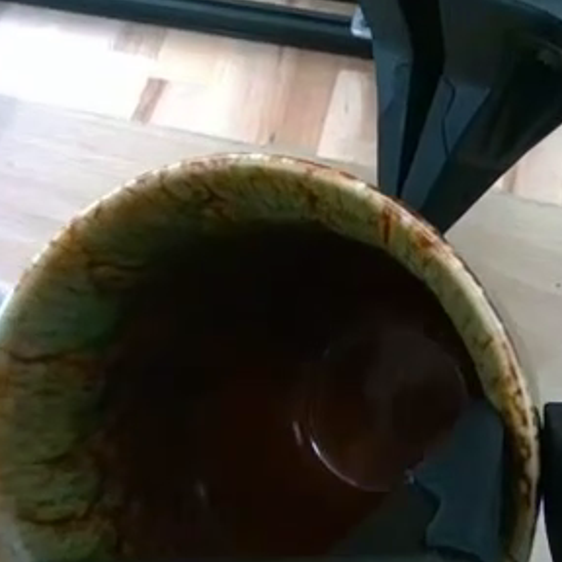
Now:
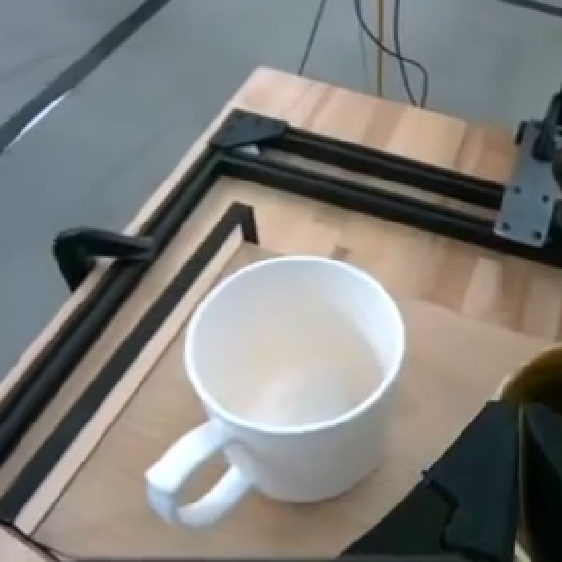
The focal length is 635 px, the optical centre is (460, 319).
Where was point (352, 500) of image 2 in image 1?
hidden
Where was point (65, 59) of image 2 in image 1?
out of view
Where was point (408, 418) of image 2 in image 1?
hidden
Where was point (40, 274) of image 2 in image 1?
out of view
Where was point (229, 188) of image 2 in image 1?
out of view
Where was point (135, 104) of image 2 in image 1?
out of view
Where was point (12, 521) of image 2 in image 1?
out of view
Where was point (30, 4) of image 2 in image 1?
out of view
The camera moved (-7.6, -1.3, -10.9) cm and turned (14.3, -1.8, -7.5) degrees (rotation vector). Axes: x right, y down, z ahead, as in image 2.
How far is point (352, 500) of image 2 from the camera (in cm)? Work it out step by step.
Same point in image 1: hidden, so can't triangulate
Depth by eye: about 30.6 cm
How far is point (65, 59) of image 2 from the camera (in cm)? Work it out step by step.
Same point in image 1: out of view, so can't triangulate
Depth by eye: about 200.7 cm
